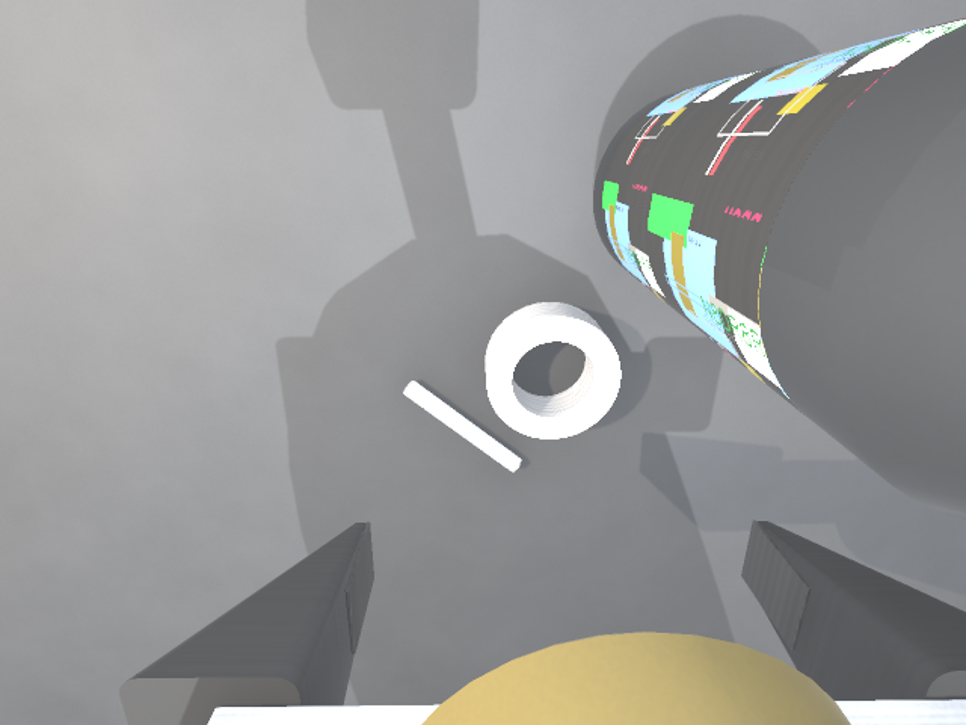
[request] Which direction along each gripper axis, and how far, to get the fingertips on the bottle in mm?
[reply] right by 25; up by 74; back by 32
[request] pointing at point <439, 662>: required horizontal and vertical move
In mm, please.
[reply] left by 40; down by 166
[request] How far ahead of the fingertips, along the approach axis, is the roll of tape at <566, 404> in mm?
[reply] 93
[request] If I want the fingers aimed exactly at point <299, 243>, how do I shift them without going forward in mm?
[reply] left by 85; up by 59
[request] If I wanted my jaws lined up with the roll of tape, how far would I slide sideways in mm?
[reply] right by 17
